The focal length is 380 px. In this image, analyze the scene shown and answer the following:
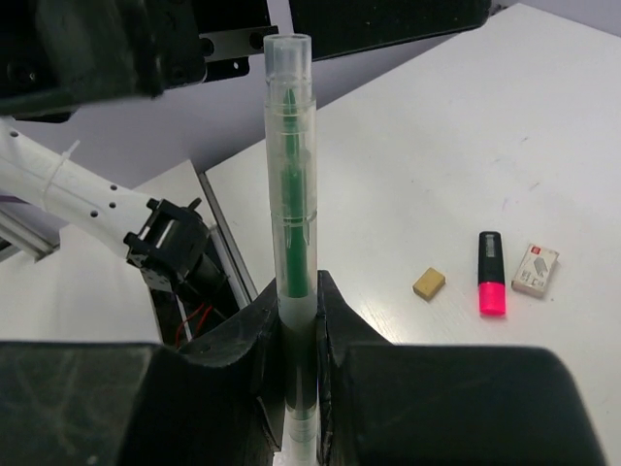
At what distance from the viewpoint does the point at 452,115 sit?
60.5 cm

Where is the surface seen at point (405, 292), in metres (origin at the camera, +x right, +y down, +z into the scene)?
(0.101, 0.073, 0.447)

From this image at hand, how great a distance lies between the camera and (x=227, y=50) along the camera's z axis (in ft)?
0.450

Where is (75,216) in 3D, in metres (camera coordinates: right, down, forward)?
(-0.251, -0.015, 0.389)

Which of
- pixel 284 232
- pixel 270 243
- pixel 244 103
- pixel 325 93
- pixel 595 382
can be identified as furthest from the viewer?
pixel 325 93

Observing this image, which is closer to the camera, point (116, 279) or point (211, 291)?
point (211, 291)

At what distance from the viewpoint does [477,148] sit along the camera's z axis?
1.804ft

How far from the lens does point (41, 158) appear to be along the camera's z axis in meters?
0.375

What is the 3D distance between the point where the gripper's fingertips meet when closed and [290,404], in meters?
0.051

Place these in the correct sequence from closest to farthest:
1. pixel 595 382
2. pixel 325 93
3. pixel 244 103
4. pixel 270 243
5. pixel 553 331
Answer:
pixel 595 382 < pixel 553 331 < pixel 270 243 < pixel 244 103 < pixel 325 93

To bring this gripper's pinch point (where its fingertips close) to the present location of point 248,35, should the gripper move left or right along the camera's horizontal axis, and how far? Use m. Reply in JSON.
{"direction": "left", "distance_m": 0.020}

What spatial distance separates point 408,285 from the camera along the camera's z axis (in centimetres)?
45.1

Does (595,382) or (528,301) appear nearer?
(595,382)

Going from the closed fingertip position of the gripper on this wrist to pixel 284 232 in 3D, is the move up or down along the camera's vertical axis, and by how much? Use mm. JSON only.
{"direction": "up", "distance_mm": 19}

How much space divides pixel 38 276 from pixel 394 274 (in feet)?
1.940

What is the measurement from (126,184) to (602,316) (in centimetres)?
72.9

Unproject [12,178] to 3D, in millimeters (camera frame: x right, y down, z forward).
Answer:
(-298, -50, 365)

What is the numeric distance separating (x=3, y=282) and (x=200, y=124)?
43.6cm

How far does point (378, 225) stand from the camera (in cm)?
51.5

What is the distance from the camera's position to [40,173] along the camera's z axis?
0.371 metres

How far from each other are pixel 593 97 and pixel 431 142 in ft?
0.782

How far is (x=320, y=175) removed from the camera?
0.604 m

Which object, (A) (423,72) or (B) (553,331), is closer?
(B) (553,331)

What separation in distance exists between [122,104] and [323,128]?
328 millimetres

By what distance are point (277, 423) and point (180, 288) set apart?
1.321 feet

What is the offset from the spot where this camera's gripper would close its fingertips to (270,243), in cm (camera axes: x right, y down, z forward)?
(-6.4, 0.0, 40.0)

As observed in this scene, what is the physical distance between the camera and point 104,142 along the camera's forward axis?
62.6 centimetres
